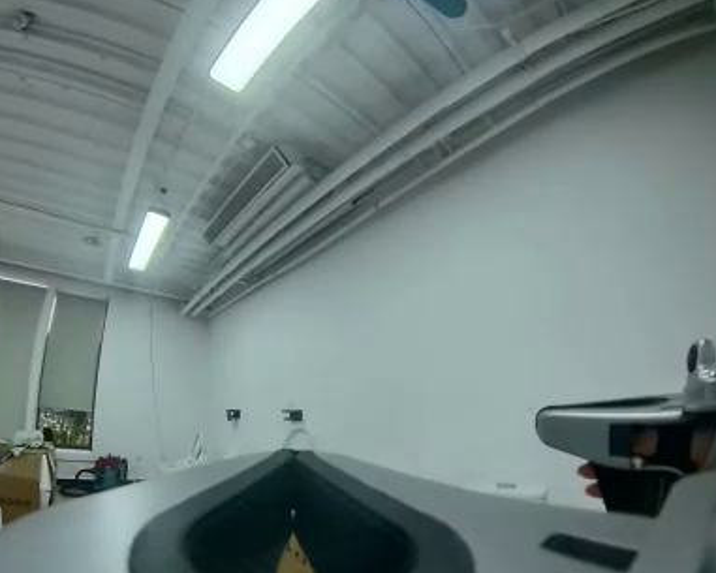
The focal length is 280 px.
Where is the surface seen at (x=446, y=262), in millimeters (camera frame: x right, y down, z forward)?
(529, -148, 1738)

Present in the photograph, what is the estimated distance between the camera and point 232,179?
6.780 ft

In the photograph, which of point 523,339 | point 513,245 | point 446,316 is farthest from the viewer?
point 446,316

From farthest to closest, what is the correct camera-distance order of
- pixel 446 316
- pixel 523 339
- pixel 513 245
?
pixel 446 316, pixel 513 245, pixel 523 339

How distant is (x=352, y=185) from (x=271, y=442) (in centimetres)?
227.1

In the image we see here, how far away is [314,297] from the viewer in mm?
2401

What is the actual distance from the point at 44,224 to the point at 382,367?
11.478 feet

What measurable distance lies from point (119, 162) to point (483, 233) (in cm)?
253.8

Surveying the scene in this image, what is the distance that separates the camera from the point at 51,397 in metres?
2.013

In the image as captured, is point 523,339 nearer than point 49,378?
Yes

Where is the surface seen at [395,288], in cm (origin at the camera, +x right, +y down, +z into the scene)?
(24.9, 1.1, 192.1)

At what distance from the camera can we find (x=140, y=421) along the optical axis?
2.634m

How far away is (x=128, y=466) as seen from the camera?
2.313m

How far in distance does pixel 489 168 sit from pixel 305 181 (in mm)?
1169

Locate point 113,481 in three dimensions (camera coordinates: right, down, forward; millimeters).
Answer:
(-2607, 2183, 1959)

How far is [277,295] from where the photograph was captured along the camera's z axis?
2.766 metres

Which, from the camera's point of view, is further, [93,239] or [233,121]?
[93,239]

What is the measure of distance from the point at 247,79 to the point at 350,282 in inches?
58.38

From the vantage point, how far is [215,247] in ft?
9.308

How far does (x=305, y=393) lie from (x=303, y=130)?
6.515 ft

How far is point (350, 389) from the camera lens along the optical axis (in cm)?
192.9

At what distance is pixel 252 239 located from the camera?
7.977ft
